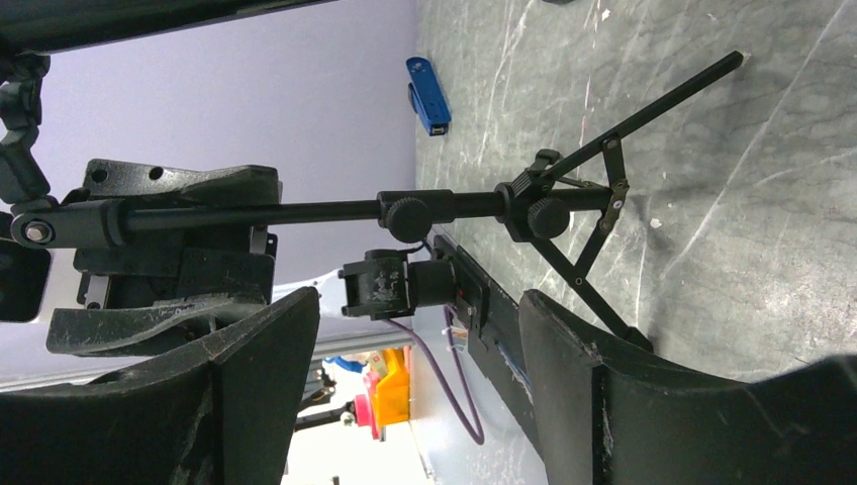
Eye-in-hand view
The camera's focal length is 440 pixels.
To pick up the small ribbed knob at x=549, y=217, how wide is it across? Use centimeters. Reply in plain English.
The small ribbed knob at x=549, y=217: about 2.1cm.

